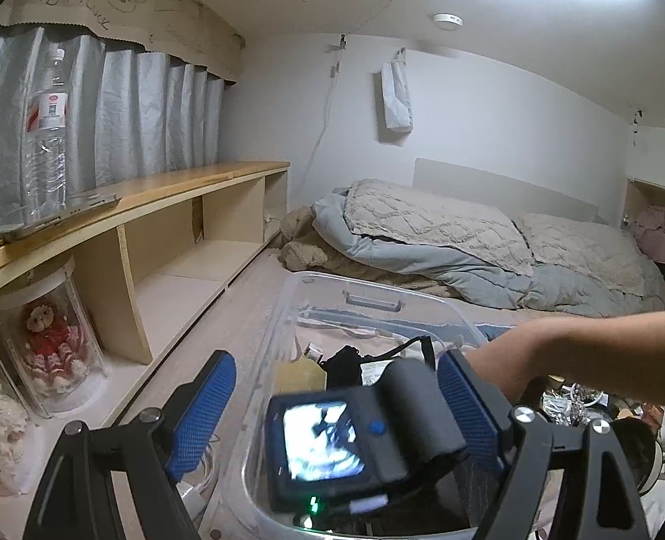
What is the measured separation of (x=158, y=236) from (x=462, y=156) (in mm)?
1168

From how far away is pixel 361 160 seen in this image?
117.3 cm

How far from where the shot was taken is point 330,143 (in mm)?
1155

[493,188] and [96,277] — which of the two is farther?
[493,188]

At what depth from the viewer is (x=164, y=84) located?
0.636m

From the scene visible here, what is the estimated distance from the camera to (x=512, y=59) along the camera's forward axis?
859mm

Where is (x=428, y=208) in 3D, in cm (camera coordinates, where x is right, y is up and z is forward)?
(31.6, 20.6, 94.9)

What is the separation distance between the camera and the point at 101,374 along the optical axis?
0.344m

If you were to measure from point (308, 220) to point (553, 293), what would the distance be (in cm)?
86.8

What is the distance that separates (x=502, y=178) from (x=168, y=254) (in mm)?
1332

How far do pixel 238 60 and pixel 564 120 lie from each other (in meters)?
1.509

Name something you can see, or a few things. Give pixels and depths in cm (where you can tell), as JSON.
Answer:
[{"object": "rumpled duvet", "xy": [428, 260], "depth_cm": 84.9}, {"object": "wooden shelf", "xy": [143, 204], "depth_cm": 36.9}, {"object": "water bottle", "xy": [46, 136]}, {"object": "clear plastic storage bin", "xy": [289, 301]}]

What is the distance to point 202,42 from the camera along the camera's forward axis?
731 mm

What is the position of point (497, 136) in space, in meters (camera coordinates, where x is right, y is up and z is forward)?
(0.712, 0.580, 1.068)

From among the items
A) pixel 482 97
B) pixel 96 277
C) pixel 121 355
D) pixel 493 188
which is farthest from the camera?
pixel 493 188

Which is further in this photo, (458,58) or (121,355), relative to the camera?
(458,58)

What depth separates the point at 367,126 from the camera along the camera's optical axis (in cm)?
111.7

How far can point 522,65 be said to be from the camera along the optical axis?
34.55 inches
